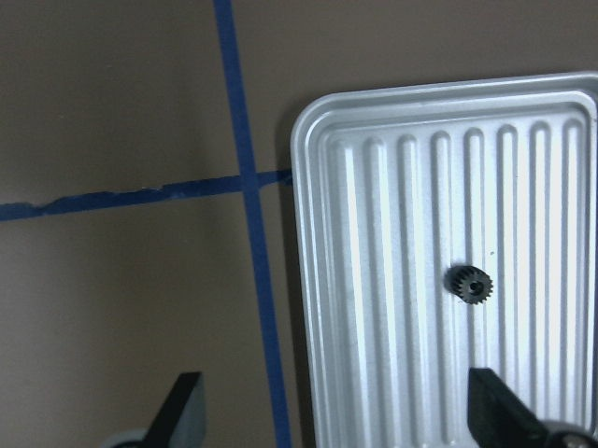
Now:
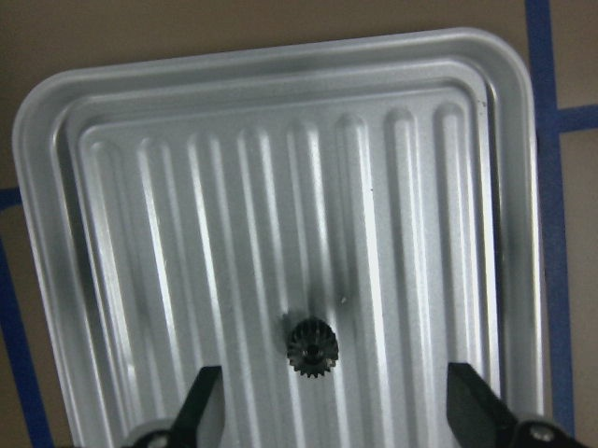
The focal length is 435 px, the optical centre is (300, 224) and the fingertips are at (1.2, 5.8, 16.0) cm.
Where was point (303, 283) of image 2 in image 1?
[464, 241]
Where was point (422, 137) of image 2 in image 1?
[555, 142]
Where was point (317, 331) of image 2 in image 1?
[475, 273]
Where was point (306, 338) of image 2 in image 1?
[469, 278]
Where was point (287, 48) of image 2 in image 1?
[469, 81]
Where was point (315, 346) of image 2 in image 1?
[475, 283]
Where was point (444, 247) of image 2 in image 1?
[563, 217]
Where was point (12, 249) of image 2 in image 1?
[266, 214]
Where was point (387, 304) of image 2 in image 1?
[521, 256]
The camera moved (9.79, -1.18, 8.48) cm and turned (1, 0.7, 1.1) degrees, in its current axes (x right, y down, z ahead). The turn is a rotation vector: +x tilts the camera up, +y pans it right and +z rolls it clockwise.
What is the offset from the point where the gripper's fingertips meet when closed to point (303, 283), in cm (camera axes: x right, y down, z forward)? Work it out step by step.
Same point in image 1: (464, 241)
Lens distortion: small
Corrected for the turn = (464, 241) rotated by (-1, -0.7, -1.1) degrees = (458, 245)
Parallax in x = 458 - 303 = 155 px
Pixels from centre = 458 - 300 = 158 px
Depth = (focal length * move right - pixels from centre * move ahead) / parallax = (435 * 9.79 - 158 * 8.48) / 155 = (4258.65 - 1339.84) / 155 = 2918.81 / 155 = 18.8 cm
Right of the camera = (x - centre x) * depth / focal length = (303 - 300) * 18.8 / 435 = 0.1 cm
Down from the camera = (y - centre y) * depth / focal length = (283 - 224) * 18.8 / 435 = 2.5 cm
From the fingertips = (right, down, depth) - fingertips = (0.1, 2.5, 18.8) - (1.2, 5.8, 16.0) = (-1.1, -3.3, 2.8) cm
Between the fingers? no
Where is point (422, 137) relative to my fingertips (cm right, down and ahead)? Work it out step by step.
Same point in image 1: (555, 142)
Lens distortion: small
Corrected for the turn = (555, 142) rotated by (-1, -0.7, -1.1) degrees = (546, 146)
Parallax in x = 546 - 422 = 124 px
Pixels from centre = 546 - 300 = 246 px
Depth = (focal length * move right - pixels from centre * move ahead) / parallax = (435 * 9.79 - 246 * 8.48) / 124 = (4258.65 - 2086.08) / 124 = 2172.57 / 124 = 17.5 cm
Right of the camera = (x - centre x) * depth / focal length = (422 - 300) * 17.5 / 435 = 4.9 cm
Down from the camera = (y - centre y) * depth / focal length = (137 - 224) * 17.5 / 435 = -3.5 cm
From the fingertips = (right, down, depth) - fingertips = (4.9, -3.5, 17.5) - (1.2, 5.8, 16.0) = (3.7, -9.3, 1.5) cm
Between the fingers? no
